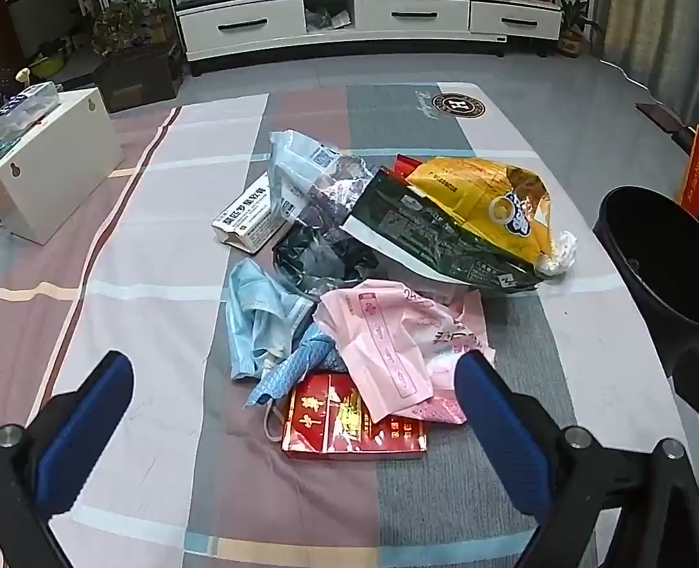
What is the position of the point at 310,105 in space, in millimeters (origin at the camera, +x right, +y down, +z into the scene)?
(-53, -264, 543)

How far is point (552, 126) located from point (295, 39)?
1.237 m

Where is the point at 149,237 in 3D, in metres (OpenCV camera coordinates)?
(-0.210, -0.047, 0.376)

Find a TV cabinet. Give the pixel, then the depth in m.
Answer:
(372, 18), 1.586 m

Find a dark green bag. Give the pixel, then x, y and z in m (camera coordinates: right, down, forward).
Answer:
[430, 236], at (0.055, -0.031, 0.264)

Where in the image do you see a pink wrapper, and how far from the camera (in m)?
(391, 339), 0.237 m

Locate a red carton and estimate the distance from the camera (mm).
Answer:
(353,425), 242 mm

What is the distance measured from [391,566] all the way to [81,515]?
0.707 ft

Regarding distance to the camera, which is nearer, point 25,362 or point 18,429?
point 18,429

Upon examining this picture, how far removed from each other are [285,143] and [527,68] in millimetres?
1995

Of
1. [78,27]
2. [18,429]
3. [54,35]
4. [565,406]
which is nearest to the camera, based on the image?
[18,429]

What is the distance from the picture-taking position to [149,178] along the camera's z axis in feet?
1.451

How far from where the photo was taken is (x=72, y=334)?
297 mm

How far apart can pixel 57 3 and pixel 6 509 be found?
155.66 inches

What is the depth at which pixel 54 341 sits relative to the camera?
290 mm

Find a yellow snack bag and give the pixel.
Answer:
(488, 204)

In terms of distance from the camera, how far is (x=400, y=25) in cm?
162.8

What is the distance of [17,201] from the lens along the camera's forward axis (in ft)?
1.034

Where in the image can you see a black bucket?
(667, 262)

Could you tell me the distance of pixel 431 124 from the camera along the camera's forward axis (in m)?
0.504

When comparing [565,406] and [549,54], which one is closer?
[565,406]

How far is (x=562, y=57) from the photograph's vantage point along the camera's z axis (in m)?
1.894

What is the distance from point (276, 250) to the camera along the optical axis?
289 millimetres
